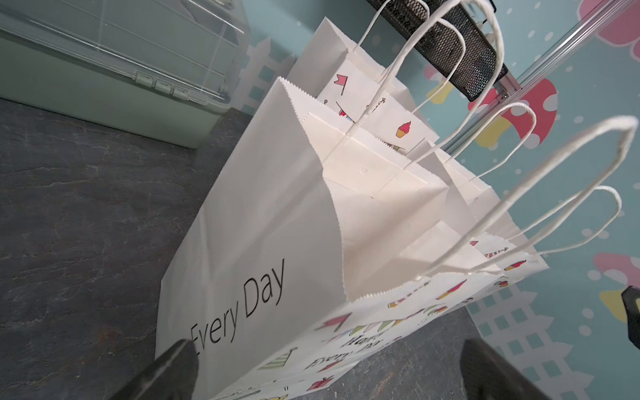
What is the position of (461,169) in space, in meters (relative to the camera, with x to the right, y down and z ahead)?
(0.212, -0.042, 0.400)

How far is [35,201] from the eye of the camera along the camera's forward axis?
0.284 meters

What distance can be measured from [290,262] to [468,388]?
0.083 m

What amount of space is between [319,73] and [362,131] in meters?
0.211

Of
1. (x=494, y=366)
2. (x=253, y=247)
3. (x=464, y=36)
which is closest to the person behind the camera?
(x=494, y=366)

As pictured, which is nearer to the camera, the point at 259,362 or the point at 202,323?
the point at 259,362

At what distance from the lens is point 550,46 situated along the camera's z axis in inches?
29.09

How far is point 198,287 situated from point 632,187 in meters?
0.885

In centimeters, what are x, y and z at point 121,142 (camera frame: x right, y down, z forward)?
(-28.2, -7.7, 38.7)

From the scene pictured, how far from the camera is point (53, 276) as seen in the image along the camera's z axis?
0.842 feet

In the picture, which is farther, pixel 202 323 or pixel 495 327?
pixel 495 327

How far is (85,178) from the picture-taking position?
0.329 meters

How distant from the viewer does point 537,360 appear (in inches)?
25.63

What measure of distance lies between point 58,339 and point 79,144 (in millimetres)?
228

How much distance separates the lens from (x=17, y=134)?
313 mm

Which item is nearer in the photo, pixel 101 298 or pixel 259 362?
pixel 259 362

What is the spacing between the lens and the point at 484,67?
51.8 centimetres

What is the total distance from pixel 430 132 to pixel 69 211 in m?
0.474

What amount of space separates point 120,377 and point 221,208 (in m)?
0.183

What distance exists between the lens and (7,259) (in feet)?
0.802

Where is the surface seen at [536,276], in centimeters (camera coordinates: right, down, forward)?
(56.4, 18.8, 68.6)

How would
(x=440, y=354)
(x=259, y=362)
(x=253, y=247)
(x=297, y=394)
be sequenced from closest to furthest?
1. (x=259, y=362)
2. (x=253, y=247)
3. (x=297, y=394)
4. (x=440, y=354)

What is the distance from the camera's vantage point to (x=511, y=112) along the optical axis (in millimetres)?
811
